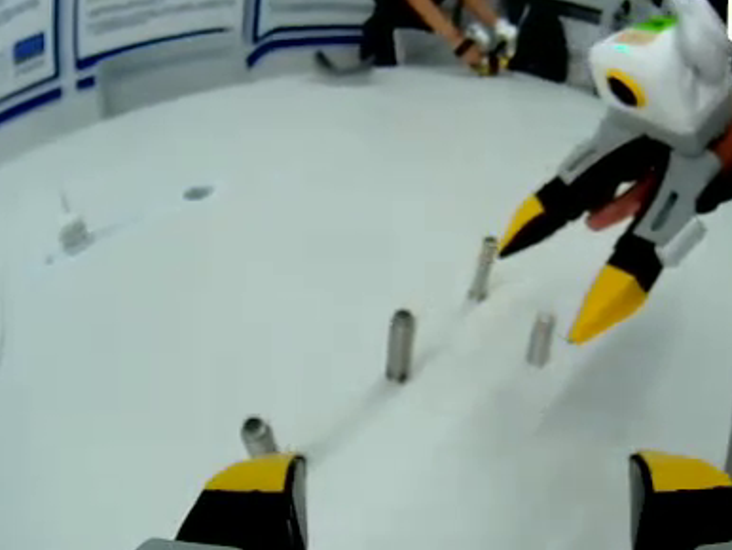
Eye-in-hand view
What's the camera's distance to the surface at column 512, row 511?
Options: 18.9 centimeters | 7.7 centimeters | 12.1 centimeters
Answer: 18.9 centimeters
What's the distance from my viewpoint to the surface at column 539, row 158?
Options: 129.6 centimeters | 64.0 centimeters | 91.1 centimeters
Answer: 64.0 centimeters
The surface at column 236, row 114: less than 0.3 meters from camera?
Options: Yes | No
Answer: No
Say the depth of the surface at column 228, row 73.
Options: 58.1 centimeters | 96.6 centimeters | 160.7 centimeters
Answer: 96.6 centimeters
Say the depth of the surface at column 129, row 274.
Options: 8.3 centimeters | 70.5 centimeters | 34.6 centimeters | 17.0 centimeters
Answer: 34.6 centimeters
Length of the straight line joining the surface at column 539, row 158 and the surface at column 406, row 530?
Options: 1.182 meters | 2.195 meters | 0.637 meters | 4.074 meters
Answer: 0.637 meters
